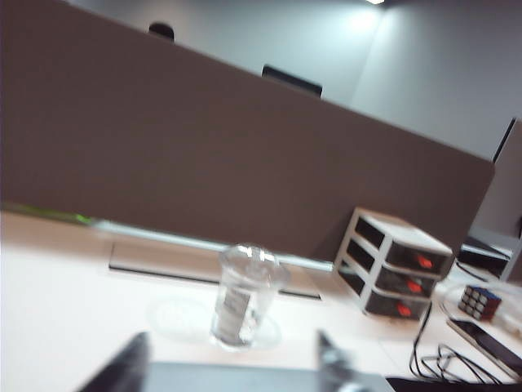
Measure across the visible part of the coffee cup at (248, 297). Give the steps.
Real span ≈ 12.9 cm
Opposite edges: (243, 346), (255, 246)
Apparent span = √((255 - 243)² + (346 - 246)²) = 101 px
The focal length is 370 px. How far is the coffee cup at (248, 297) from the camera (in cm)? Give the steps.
Depth = focal length · real span / apparent span = 370 · 12.9 / 101 = 47.3 cm
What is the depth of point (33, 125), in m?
0.58
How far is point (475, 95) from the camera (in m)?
3.08
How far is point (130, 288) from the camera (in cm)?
52.6
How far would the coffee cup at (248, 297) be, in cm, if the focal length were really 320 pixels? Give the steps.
Depth = focal length · real span / apparent span = 320 · 12.9 / 101 = 40.9 cm
